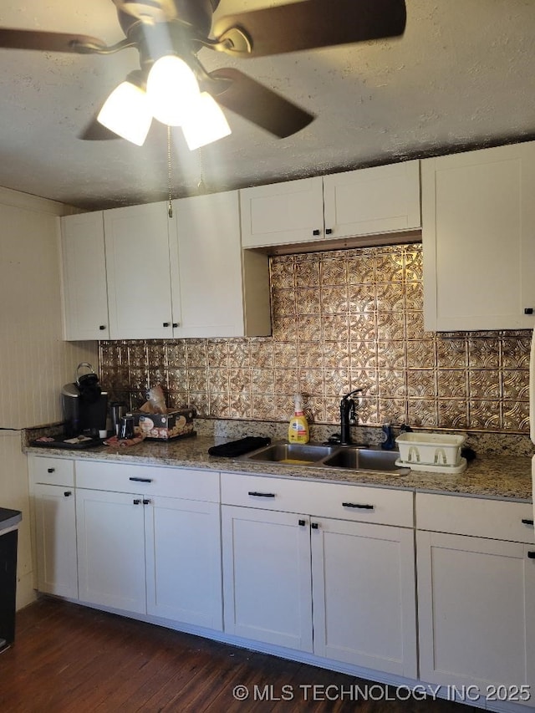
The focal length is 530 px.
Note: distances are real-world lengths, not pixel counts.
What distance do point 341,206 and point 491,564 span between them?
163 cm

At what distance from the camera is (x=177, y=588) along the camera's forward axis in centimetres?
260

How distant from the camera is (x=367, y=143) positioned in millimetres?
2287

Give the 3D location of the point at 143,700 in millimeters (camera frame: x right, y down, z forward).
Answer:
(-507, 1407, 2174)

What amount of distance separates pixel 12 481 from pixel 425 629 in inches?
87.6

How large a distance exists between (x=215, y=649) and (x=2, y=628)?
3.43 feet

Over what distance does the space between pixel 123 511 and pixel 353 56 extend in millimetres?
2272

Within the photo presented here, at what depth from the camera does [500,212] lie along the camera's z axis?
2.19 m

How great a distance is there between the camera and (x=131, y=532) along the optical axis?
2.71m

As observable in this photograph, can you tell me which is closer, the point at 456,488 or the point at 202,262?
the point at 456,488

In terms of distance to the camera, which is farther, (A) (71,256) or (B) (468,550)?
(A) (71,256)

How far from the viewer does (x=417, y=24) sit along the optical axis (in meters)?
1.43

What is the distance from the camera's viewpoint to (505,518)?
1966 millimetres

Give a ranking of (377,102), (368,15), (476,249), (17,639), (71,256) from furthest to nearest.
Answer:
(71,256), (17,639), (476,249), (377,102), (368,15)

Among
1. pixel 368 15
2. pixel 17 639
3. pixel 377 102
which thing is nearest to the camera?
pixel 368 15

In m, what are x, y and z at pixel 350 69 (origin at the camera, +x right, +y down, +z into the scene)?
(0.26, -0.89, 1.65)

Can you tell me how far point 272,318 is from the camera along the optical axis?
9.88 ft

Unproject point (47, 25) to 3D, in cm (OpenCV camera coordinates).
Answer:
(-58, -88, 141)

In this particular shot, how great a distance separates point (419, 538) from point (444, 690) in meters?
0.59

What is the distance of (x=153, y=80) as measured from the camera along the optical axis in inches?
48.3

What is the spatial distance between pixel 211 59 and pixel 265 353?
170 cm

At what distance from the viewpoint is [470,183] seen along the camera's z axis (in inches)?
88.0

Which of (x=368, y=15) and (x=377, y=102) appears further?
(x=377, y=102)
